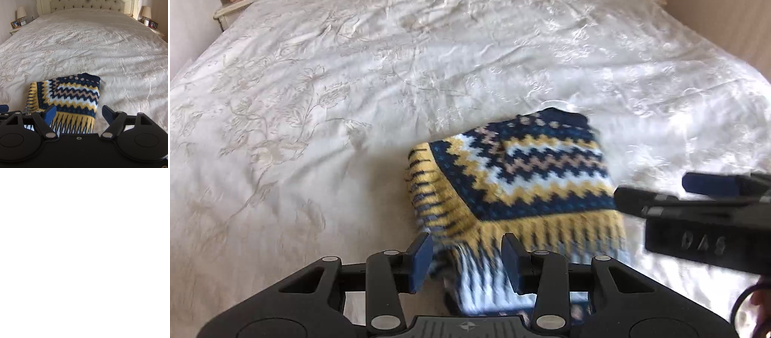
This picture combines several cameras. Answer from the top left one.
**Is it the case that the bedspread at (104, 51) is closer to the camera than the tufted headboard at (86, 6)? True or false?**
True

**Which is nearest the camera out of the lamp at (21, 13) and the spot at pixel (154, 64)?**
The spot at pixel (154, 64)

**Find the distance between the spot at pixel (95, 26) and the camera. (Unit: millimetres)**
795 millimetres

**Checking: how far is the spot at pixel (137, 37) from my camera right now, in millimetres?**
671 millimetres

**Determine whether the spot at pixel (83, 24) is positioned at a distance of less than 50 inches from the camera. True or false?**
True

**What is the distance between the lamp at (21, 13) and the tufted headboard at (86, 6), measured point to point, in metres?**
1.249 metres

